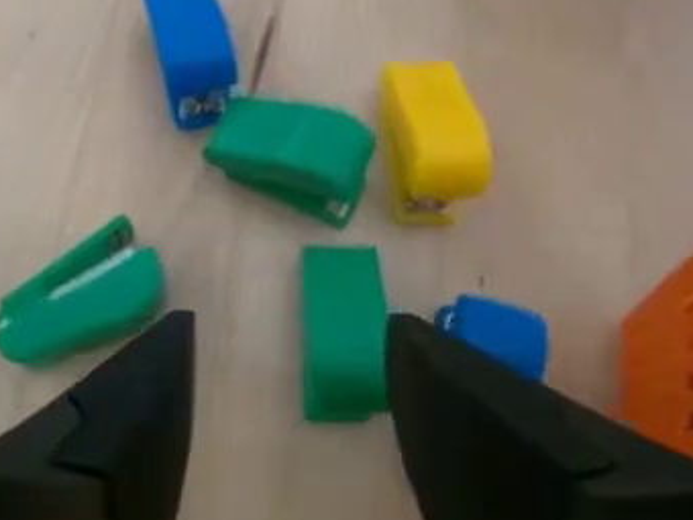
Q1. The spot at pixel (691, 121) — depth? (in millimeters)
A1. 192 millimeters.

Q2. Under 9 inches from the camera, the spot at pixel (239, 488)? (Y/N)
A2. Y

